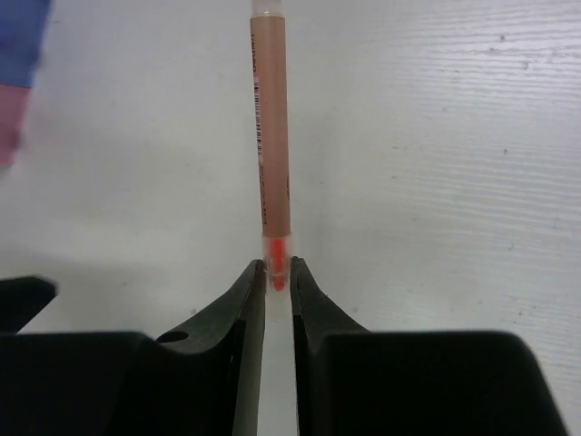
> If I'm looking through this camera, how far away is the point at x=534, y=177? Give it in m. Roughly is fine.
Approx. 0.19 meters
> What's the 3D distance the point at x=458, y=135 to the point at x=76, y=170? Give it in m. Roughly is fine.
Approx. 0.30 meters
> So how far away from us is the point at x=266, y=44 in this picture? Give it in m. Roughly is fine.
Approx. 0.11 meters
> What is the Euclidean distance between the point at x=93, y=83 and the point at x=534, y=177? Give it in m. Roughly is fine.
Approx. 0.31 meters
